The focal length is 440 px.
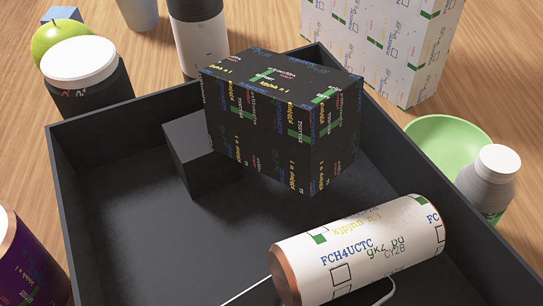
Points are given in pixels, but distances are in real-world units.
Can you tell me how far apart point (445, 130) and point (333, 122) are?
0.217 meters

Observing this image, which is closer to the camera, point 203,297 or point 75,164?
point 203,297

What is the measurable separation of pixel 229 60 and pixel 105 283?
225mm

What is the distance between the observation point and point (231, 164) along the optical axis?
1.438ft

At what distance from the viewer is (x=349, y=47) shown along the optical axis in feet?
1.817

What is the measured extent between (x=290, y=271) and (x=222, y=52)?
0.287 meters

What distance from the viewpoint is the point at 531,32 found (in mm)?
625

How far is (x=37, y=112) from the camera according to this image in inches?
21.44

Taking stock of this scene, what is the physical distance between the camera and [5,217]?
31.1 cm

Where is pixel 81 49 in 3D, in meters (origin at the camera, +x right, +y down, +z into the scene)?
(-0.200, -0.109, 0.464)

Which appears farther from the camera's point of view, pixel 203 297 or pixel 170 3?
pixel 170 3

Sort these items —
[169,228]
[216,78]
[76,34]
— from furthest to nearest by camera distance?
[76,34], [169,228], [216,78]

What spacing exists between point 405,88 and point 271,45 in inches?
8.25

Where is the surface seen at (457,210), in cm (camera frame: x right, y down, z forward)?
(15.3, 4.8, 36.2)

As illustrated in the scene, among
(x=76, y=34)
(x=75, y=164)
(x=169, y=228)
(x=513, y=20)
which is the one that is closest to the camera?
(x=169, y=228)

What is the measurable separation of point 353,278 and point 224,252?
0.449ft

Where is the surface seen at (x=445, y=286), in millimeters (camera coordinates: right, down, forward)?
(150, 115, 379)

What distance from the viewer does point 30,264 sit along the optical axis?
0.324 m

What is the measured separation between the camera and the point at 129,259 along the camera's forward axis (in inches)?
15.96

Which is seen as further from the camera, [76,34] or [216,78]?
[76,34]

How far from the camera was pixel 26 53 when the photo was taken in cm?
62.7

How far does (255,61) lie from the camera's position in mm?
378

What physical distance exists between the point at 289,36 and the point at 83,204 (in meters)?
0.362
